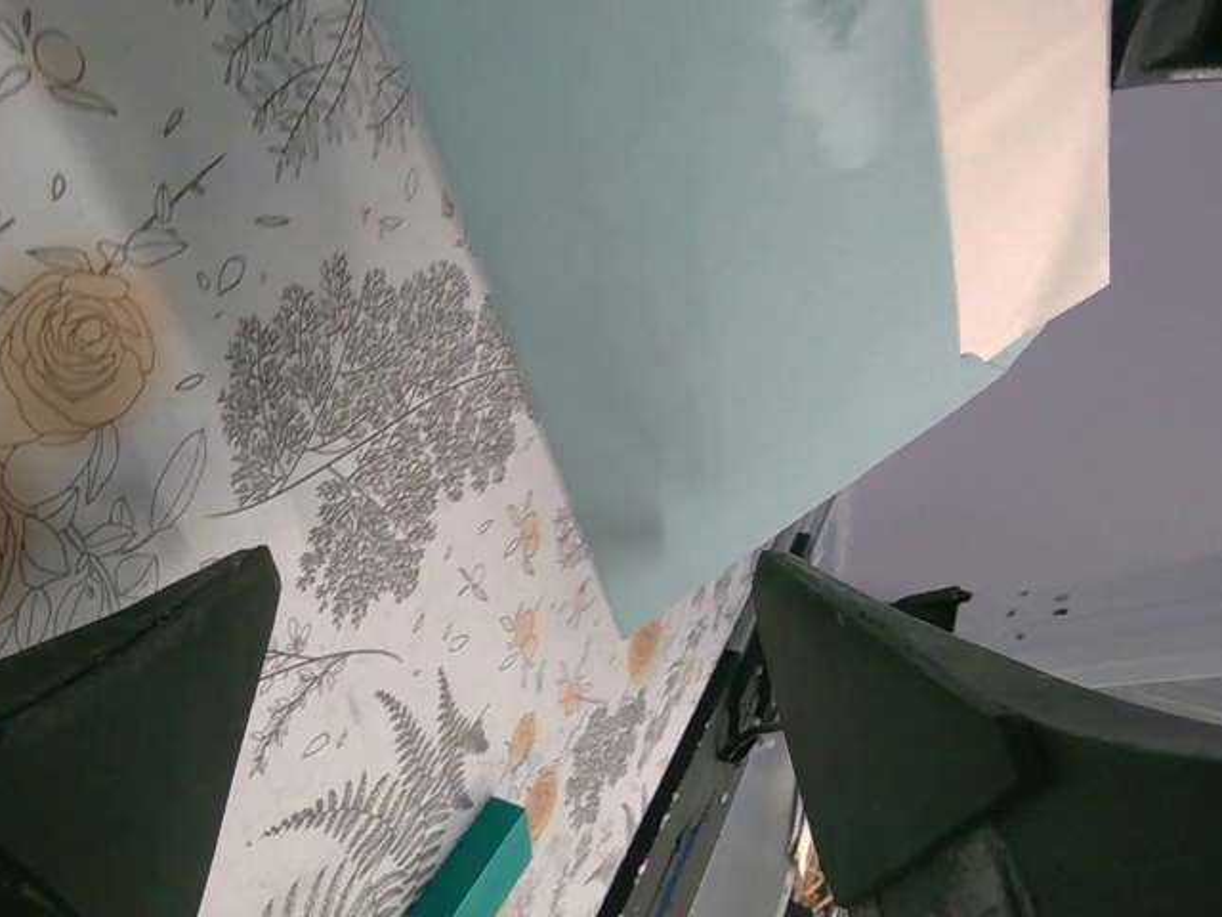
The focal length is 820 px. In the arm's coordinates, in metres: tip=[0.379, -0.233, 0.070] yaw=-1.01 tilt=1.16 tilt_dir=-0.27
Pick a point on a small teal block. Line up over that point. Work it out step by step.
Small teal block: pixel (485, 845)
Spot straight below the gripper: (282, 526)
Error right in the picture ≈ 0.074 m
Error up in the picture ≈ -0.126 m
Picture right, in the arm's axes = (cos(yaw), sin(yaw)) = (cos(-1.01), sin(-1.01)) = (0.532, -0.847)
Picture up, in the arm's axes = (-sin(yaw), cos(yaw)) = (0.847, 0.532)
Move = error right * picture right + error up * picture up = 0.074 * (0.532, -0.847) + (-0.126) * (0.847, 0.532) = (-0.067, -0.130) m
New position = tip + move = (0.379, -0.233) + (-0.067, -0.130) = (0.312, -0.363) m
Distance to move = sqrt((-0.067)^2 + (-0.130)^2) = 0.146 m
Lined up before moving (within 0.02 m)? 0.146 >= 0.02, so no
